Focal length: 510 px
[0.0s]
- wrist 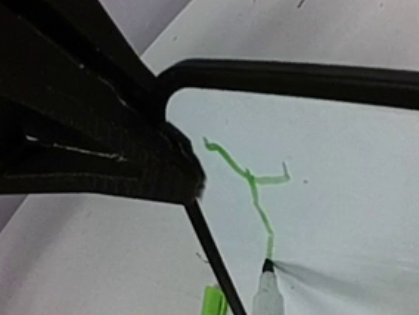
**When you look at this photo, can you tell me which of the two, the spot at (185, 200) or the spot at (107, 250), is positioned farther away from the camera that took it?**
spot at (107, 250)

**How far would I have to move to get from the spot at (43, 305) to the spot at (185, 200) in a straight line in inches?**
13.5

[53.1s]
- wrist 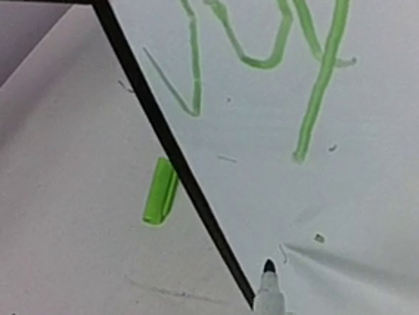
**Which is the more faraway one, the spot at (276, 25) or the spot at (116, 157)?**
spot at (116, 157)

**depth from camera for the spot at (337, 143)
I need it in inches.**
4.1

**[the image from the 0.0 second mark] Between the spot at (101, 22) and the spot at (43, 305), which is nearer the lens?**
spot at (101, 22)

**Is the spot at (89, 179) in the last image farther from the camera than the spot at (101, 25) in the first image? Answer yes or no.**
Yes

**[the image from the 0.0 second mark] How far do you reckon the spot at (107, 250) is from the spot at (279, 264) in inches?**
11.9

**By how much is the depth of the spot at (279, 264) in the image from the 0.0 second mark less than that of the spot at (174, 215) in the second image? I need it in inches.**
6.6

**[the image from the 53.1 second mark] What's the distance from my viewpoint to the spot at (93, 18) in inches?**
19.0

